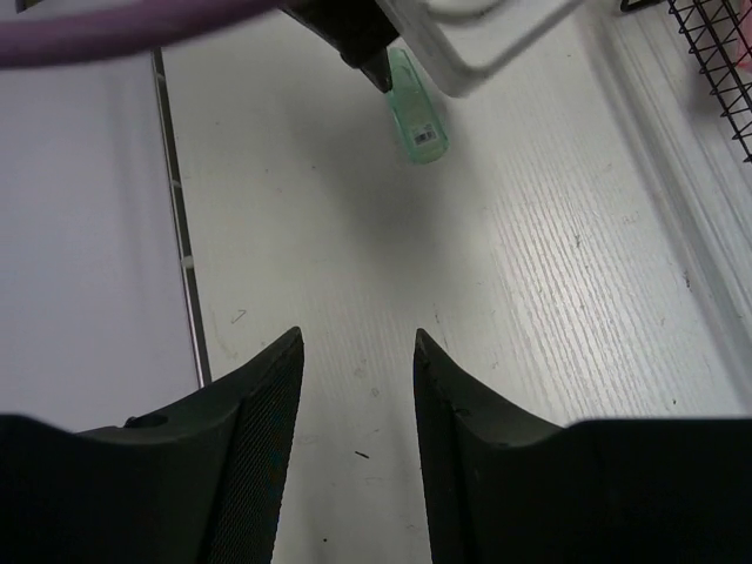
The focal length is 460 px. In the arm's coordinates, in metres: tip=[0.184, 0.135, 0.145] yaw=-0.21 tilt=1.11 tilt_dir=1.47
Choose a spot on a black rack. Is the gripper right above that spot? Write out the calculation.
Black rack: pixel (709, 22)
Where the gripper would land: (411, 362)
Error right in the picture ~ 0.183 m
Error up in the picture ~ 0.202 m
Picture right, in the arm's axes = (cos(yaw), sin(yaw)) = (cos(-0.21), sin(-0.21)) = (0.978, -0.208)
Picture up, in the arm's axes = (-sin(yaw), cos(yaw)) = (0.208, 0.978)
Move = error right * picture right + error up * picture up = 0.183 * (0.978, -0.208) + 0.202 * (0.208, 0.978) = (0.221, 0.159) m
Goal = tip + move = (0.184, 0.135) + (0.221, 0.159) = (0.405, 0.294) m
Length of the move = sqrt(0.221**2 + 0.159**2) = 0.272 m
Lined up (within 0.02 m)? 0.272 >= 0.02, so no
